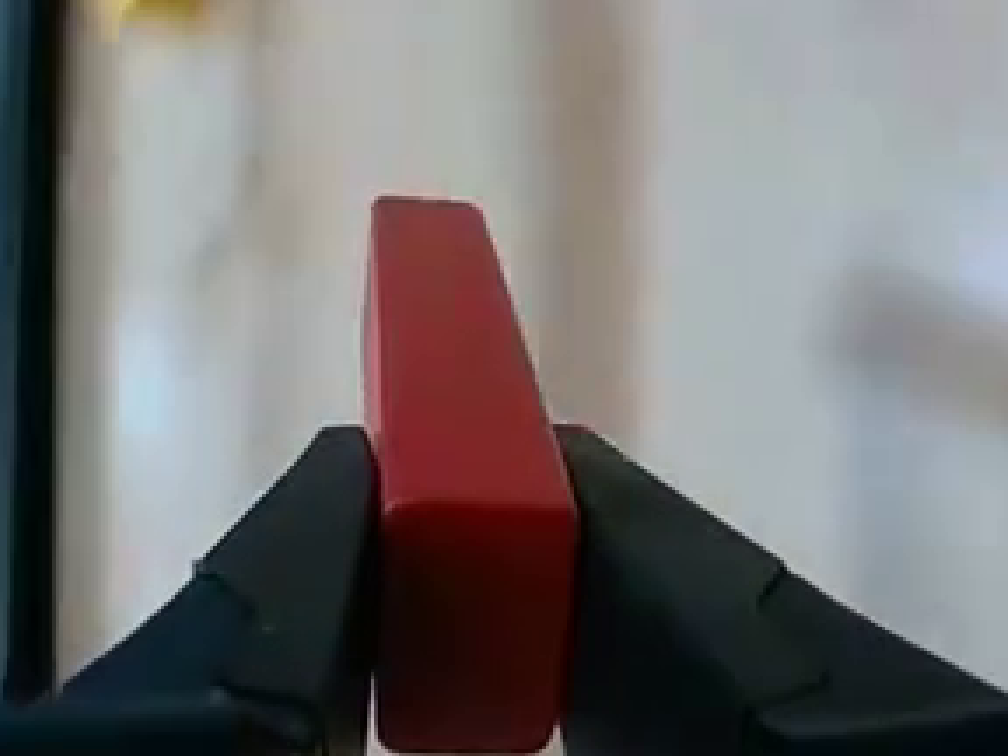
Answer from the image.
the red block at (x=477, y=502) real width: 1.4 centimeters
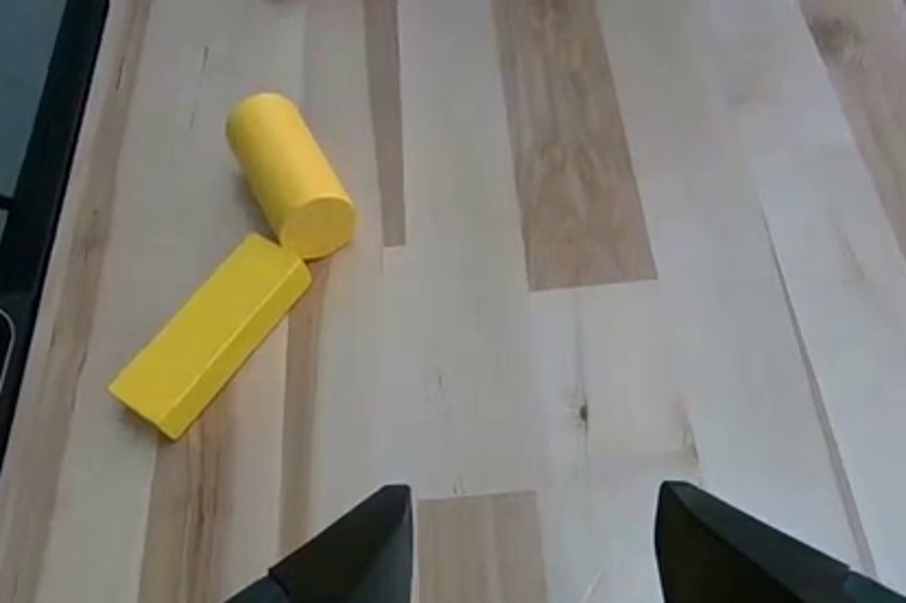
the block at (x=180, y=370) real width: 2.8 centimeters
